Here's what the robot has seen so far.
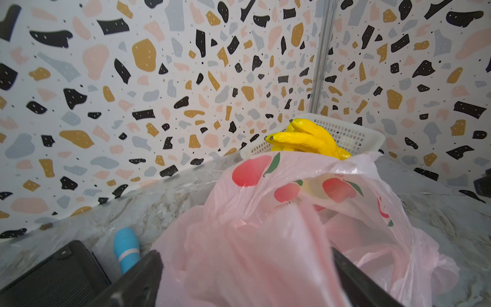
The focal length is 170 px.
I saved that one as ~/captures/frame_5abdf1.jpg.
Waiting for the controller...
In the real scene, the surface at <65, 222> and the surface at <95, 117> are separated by 27.7 cm, point to point.
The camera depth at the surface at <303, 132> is 41.3 cm.
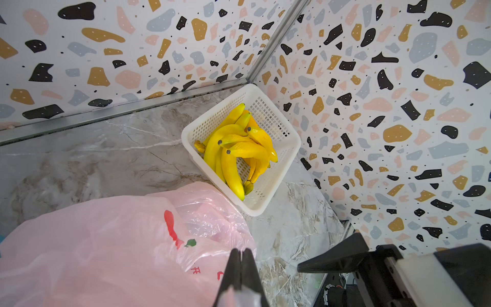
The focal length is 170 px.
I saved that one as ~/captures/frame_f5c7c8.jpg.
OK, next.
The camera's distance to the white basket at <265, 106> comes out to 59.1 cm.
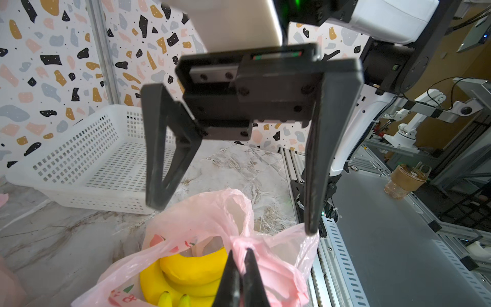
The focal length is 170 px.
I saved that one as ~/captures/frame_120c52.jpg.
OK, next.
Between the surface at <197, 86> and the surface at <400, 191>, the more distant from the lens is the surface at <400, 191>.
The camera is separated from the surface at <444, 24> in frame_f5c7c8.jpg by 39.9 cm.
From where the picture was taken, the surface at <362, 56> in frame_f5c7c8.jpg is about 51.1 cm away.
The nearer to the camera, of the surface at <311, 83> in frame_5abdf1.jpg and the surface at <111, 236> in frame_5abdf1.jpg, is the surface at <111, 236> in frame_5abdf1.jpg.
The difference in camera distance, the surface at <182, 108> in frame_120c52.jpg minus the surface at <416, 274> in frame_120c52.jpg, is -30.9 cm.
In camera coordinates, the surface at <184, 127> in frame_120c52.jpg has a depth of 13.8 cm.
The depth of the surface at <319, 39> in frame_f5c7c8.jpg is 56.1 cm.
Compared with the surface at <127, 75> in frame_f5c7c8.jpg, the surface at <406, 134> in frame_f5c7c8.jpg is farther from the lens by 11.6 cm.
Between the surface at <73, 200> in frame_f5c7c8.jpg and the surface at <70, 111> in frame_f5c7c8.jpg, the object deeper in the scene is the surface at <70, 111> in frame_f5c7c8.jpg.
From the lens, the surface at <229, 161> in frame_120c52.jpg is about 62.6 cm away.
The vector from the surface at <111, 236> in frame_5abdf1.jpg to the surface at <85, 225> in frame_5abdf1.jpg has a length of 9.5 cm.
